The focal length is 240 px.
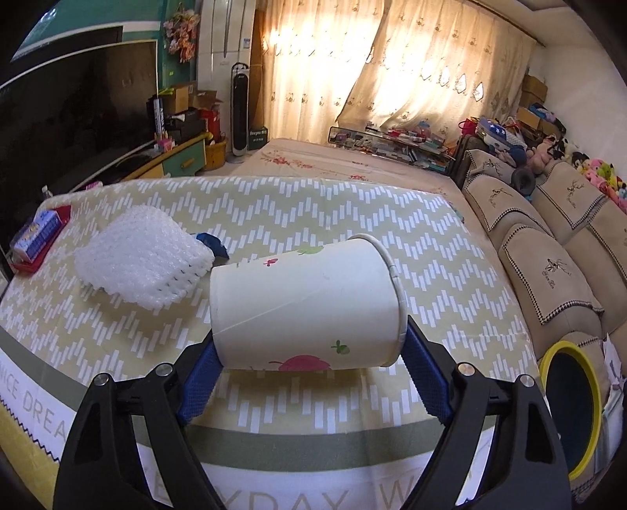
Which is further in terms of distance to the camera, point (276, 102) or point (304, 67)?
point (276, 102)

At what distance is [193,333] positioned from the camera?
13.2cm

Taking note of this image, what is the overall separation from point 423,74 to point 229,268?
270.8 centimetres

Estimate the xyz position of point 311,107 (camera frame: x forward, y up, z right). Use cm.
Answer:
(218.8, 159.6, 0.3)

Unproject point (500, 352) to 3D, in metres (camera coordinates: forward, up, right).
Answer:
(0.138, -0.075, 0.152)

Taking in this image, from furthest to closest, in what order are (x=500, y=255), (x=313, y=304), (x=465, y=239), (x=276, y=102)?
(x=276, y=102) > (x=500, y=255) > (x=465, y=239) > (x=313, y=304)

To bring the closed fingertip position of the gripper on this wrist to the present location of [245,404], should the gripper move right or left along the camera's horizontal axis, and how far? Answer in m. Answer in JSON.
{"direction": "left", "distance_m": 0.034}

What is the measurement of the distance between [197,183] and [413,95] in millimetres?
2596

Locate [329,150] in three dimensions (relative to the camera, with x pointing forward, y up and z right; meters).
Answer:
(2.030, 0.985, 0.170)

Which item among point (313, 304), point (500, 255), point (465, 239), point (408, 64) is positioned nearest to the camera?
point (313, 304)

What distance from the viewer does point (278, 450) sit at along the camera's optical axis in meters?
0.09

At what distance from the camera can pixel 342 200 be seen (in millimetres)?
231

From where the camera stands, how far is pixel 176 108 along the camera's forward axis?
4.320 ft

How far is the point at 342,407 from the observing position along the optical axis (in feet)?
0.37

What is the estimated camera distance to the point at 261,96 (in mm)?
2113

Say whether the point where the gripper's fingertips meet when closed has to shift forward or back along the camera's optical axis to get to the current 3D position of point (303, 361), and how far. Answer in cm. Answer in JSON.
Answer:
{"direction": "back", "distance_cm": 3.2}

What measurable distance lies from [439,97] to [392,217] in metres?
2.59

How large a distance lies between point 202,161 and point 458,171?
2.27 m

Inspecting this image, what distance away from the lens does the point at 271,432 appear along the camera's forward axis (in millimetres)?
98

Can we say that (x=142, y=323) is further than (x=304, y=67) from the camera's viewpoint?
No

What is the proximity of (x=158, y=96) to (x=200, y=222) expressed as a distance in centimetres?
179.4

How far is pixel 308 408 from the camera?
0.362 feet

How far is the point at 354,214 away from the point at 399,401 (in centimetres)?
16.7

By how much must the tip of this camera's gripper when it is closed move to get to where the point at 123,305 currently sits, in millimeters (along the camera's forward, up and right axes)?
(4, 1, -137)

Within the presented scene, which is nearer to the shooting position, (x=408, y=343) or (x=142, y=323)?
(x=408, y=343)

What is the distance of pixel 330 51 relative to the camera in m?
1.74

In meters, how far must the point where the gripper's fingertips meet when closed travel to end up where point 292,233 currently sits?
0.10
